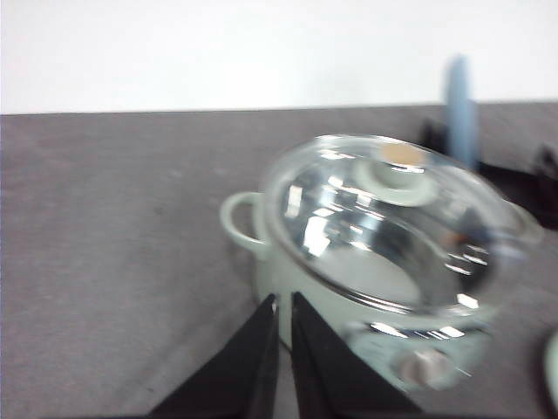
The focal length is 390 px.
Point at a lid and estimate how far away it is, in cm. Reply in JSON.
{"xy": [404, 231], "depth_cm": 47.9}
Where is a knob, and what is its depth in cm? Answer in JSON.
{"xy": [421, 367], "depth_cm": 30.6}
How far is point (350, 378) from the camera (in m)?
0.079
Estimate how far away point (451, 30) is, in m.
0.797
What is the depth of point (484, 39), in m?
0.826
